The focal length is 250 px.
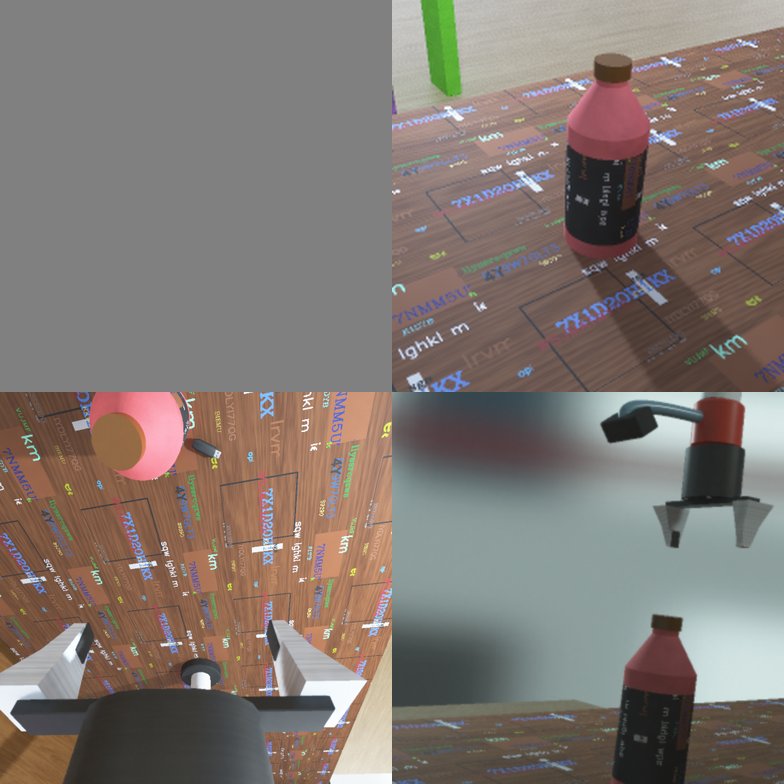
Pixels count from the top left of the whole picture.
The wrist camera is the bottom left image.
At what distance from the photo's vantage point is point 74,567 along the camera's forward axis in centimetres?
41.9

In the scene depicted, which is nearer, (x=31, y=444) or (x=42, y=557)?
(x=31, y=444)

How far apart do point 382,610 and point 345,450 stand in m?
0.30

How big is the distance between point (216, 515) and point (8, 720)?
691 mm

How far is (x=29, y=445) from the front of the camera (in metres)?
0.31

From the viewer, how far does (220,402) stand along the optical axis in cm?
27.9

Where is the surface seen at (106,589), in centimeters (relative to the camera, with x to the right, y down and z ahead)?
(-15.7, 0.3, 44.6)

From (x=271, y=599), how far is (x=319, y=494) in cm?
18.5

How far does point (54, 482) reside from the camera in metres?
0.34

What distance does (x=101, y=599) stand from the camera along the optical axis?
0.46 m

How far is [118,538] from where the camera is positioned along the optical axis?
38.5 cm

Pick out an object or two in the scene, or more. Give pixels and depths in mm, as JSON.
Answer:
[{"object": "plug", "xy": [206, 449], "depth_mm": 300}, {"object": "bottle", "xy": [128, 436], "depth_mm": 149}]

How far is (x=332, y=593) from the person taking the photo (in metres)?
0.44

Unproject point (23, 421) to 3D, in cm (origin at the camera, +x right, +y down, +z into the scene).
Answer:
(-20.1, -19.3, 29.6)

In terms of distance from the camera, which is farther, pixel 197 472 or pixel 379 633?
pixel 379 633

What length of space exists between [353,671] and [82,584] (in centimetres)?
59.2

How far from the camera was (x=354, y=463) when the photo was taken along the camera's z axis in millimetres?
311

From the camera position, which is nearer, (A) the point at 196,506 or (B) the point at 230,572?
(A) the point at 196,506
